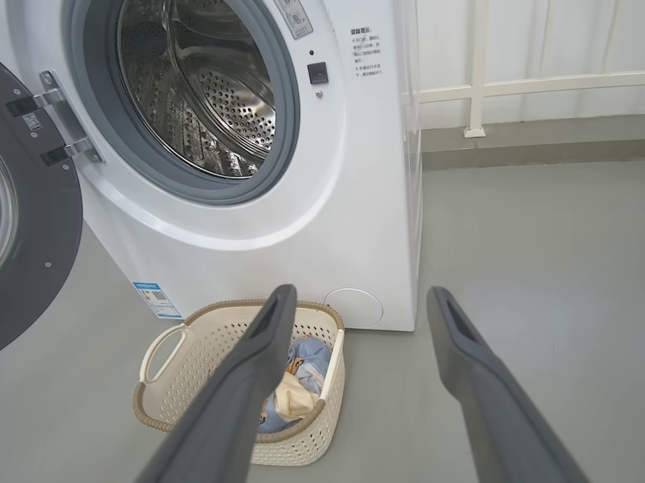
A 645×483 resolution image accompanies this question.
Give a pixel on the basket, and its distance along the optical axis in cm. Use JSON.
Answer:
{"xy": [183, 363], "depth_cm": 53.5}

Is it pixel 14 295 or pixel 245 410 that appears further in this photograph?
pixel 14 295

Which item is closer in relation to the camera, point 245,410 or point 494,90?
point 245,410

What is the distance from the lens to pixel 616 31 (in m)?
0.787

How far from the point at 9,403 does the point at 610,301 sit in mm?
1147

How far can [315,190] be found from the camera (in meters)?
0.458

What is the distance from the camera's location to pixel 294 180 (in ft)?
1.511

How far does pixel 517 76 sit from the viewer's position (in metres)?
0.972

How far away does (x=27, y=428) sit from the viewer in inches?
24.13

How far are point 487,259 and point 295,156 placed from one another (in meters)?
0.493

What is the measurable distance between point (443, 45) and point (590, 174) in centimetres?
57.4

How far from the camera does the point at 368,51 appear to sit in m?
0.326

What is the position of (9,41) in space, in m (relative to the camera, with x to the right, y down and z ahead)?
(-0.385, -0.246, 0.415)

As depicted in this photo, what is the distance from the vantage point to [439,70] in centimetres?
101.7

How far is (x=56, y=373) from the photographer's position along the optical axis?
2.319ft

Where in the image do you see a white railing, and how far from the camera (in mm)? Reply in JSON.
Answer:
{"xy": [527, 84], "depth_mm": 945}

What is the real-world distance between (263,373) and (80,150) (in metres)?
0.569

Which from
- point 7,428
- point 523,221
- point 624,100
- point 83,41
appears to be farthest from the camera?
point 624,100

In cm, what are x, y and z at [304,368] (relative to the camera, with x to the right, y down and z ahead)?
(-2.7, 18.5, 48.8)
